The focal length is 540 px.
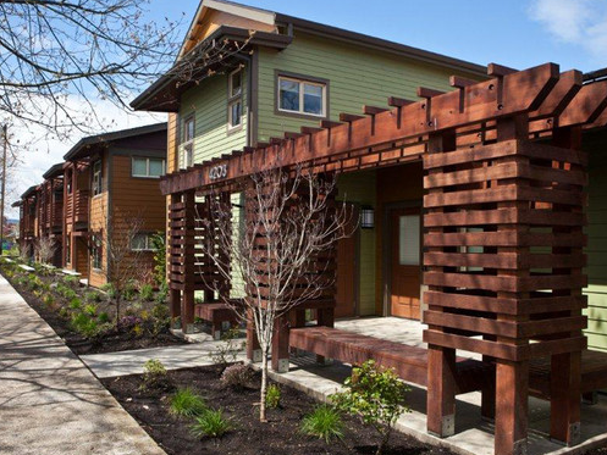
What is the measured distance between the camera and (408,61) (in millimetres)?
13453

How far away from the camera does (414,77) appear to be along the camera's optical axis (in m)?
13.6

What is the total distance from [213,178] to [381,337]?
3.96m

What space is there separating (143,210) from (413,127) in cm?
1575

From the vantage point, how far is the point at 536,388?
4.64 m

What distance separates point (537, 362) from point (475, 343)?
1285 mm

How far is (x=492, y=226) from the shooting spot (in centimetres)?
453

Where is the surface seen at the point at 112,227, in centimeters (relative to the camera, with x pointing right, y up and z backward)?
(-653, 0, -1799)

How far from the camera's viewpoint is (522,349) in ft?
12.9

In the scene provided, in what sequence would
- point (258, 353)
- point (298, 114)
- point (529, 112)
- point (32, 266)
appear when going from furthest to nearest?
point (32, 266), point (298, 114), point (258, 353), point (529, 112)

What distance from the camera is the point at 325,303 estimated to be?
7161 millimetres

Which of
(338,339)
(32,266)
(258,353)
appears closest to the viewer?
(338,339)

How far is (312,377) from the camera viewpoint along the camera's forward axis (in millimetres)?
6534

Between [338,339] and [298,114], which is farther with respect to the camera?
[298,114]

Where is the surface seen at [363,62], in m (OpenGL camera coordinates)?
(1.39, 3.85, -12.66)

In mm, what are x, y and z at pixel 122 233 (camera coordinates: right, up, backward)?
(-5938, -199, -17270)

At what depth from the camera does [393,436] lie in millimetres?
4746

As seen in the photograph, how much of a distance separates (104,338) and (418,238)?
6.34 meters

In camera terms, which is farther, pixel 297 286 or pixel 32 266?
pixel 32 266

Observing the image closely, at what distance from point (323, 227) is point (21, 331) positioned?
664cm

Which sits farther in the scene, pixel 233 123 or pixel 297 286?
pixel 233 123

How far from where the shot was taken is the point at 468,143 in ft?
19.8

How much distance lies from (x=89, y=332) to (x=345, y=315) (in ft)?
17.5
